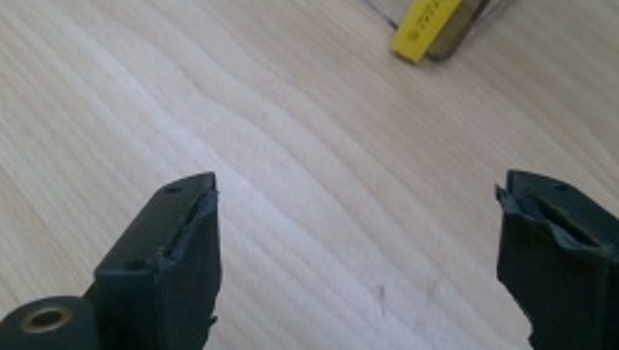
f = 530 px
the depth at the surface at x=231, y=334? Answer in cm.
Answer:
15.7 centimetres
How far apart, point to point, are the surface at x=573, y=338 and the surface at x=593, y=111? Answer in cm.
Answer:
20.1 centimetres
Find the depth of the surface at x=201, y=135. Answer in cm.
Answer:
18.8 centimetres
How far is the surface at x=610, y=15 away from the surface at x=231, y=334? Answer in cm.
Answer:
26.5 centimetres
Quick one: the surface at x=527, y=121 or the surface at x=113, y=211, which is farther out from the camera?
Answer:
the surface at x=527, y=121
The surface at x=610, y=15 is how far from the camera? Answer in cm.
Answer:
28.7 centimetres
